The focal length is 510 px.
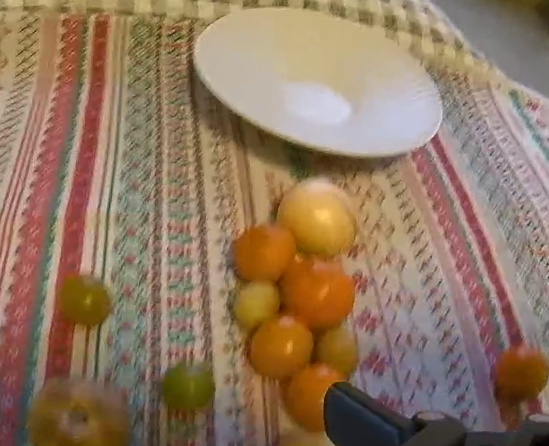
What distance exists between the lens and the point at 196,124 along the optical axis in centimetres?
37.4

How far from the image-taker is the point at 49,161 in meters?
0.32

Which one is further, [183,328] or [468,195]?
[468,195]

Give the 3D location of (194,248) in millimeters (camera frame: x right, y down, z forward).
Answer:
(-48, 15, 300)

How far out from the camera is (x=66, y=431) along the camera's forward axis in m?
0.18

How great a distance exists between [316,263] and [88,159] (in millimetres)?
175

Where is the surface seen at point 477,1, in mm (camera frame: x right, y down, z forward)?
(827, -851, 1722)

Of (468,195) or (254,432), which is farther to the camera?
(468,195)

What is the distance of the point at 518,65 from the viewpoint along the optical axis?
4.669ft

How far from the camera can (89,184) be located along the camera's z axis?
316 mm

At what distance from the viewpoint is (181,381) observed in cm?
22.6

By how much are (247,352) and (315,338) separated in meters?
0.04

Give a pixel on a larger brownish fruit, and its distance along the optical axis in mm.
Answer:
(79, 424), 188 mm

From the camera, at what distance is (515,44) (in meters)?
1.54

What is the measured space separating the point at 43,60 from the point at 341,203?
0.910ft

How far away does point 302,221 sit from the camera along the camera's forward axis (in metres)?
0.30

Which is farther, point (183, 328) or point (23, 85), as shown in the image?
point (23, 85)

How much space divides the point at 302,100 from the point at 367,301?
181 millimetres
